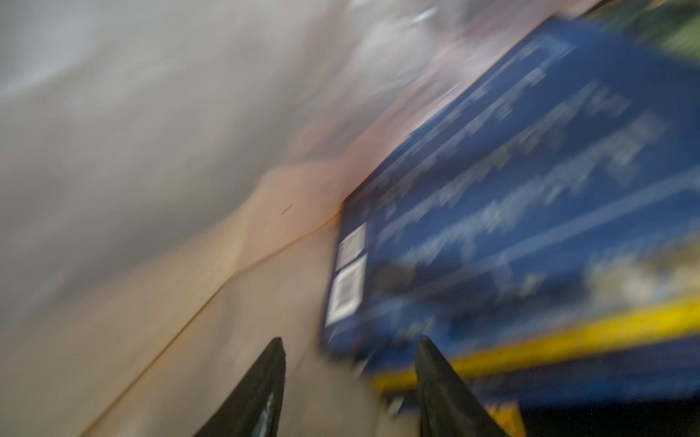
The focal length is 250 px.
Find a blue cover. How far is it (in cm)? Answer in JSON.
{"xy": [510, 188], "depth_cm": 11.3}
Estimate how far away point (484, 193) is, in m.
0.122
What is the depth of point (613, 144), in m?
0.088
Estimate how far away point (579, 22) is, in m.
0.118
